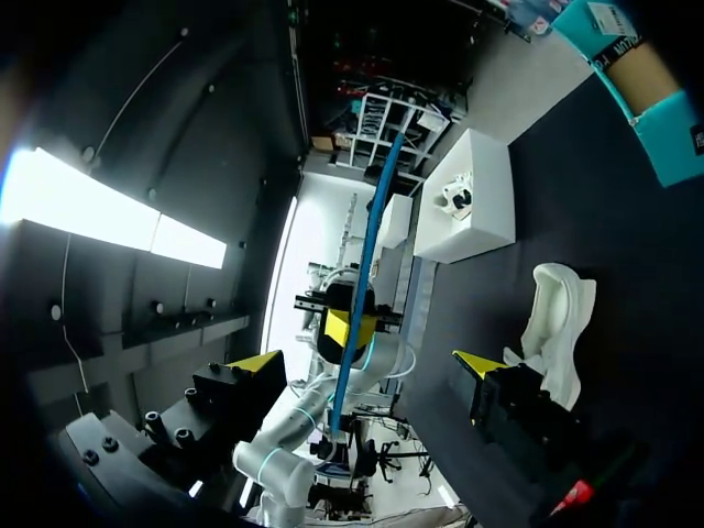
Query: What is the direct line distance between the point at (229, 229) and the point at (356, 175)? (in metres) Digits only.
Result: 2.95
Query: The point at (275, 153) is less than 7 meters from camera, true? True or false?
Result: True.
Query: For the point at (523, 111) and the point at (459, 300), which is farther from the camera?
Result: point at (523, 111)
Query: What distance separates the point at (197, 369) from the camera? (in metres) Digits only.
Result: 3.02
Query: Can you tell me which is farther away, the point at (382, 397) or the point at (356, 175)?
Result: point at (356, 175)
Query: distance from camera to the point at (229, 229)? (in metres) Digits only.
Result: 3.70
